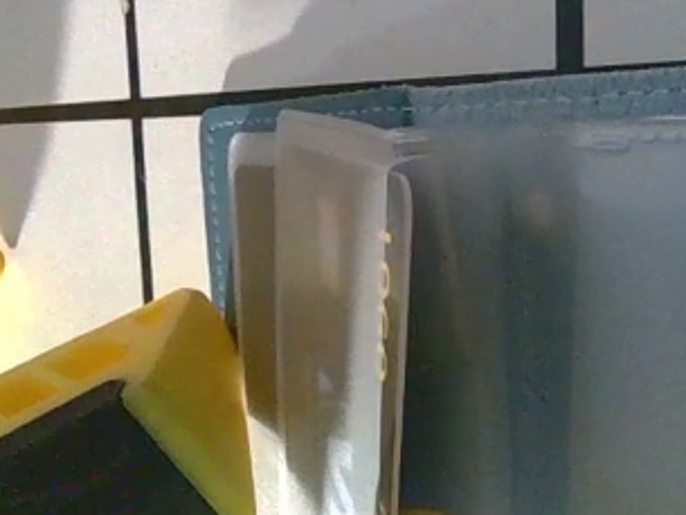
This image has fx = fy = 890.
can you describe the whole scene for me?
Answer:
a blue stitched holder with see-through plastic sleeves lies open on a white surface with black grid lines. a yellow gripper finger with a dark pad reaches in from the lower left. strong light throws shadows across the surface.
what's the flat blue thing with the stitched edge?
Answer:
it looks like an open card holder with clear plastic sleeves.
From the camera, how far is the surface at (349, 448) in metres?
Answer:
About 0.123 m.
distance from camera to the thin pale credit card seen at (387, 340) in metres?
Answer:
About 0.110 m.
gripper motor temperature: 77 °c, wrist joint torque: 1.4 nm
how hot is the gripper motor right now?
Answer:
the gripper motor is at 77 °c.
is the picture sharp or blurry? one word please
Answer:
blurry
